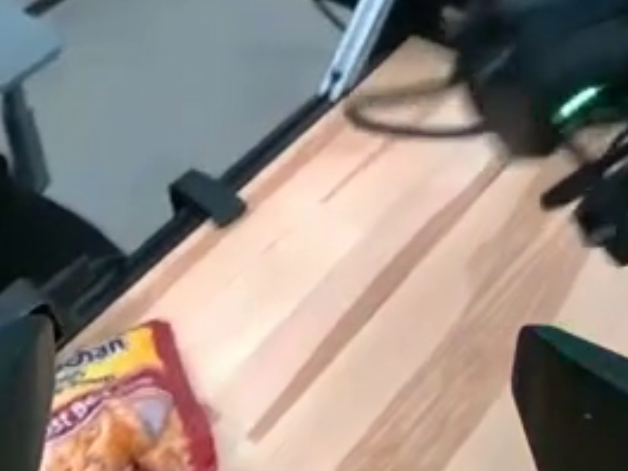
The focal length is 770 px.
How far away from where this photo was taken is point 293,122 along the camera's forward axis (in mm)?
631

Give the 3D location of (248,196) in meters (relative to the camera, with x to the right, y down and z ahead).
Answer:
(-0.051, -0.030, 0.581)

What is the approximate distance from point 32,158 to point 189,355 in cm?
67.6

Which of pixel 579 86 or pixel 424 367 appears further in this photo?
pixel 424 367

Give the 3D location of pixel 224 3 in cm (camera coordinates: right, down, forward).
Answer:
(-25.7, -66.0, 217.3)

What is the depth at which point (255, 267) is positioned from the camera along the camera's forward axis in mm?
538

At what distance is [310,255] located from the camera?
1.786 ft

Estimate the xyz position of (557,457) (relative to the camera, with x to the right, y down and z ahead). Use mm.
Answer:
(29, 27, 99)

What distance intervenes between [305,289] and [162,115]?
56.55 inches

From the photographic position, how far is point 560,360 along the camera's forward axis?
3.82 inches

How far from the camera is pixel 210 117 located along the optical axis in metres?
1.87

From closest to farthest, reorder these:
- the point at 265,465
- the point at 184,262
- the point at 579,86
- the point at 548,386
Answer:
the point at 548,386, the point at 579,86, the point at 265,465, the point at 184,262

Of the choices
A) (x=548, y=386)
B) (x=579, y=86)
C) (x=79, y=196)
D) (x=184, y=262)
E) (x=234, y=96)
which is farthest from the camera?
(x=234, y=96)

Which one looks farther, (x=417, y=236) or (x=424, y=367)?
(x=417, y=236)

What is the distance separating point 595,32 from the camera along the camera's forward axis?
0.29 metres

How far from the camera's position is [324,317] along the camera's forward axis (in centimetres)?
51.3

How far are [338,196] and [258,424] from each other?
190 mm

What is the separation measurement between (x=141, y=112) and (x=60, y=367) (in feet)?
4.97

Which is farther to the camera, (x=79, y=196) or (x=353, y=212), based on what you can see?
(x=79, y=196)

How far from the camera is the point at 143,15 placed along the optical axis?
213.9 cm

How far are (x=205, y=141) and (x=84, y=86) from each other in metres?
0.40

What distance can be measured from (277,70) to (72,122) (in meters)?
0.54

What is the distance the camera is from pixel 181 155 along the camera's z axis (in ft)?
5.86
